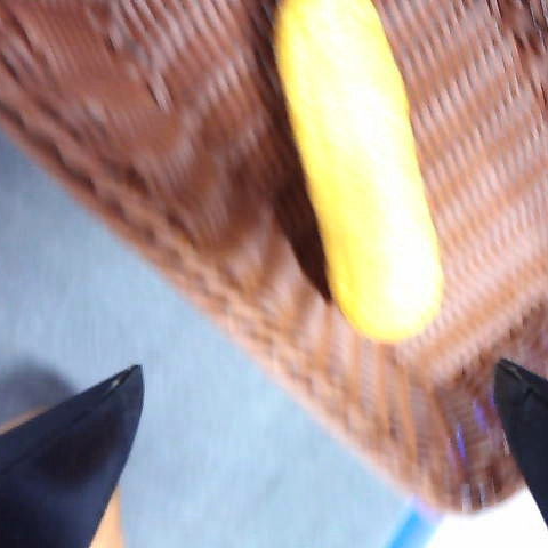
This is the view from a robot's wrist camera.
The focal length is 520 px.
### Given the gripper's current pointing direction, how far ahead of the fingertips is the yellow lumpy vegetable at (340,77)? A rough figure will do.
11 cm

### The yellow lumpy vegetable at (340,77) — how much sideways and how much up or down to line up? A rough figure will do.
Right 1 cm; up 7 cm

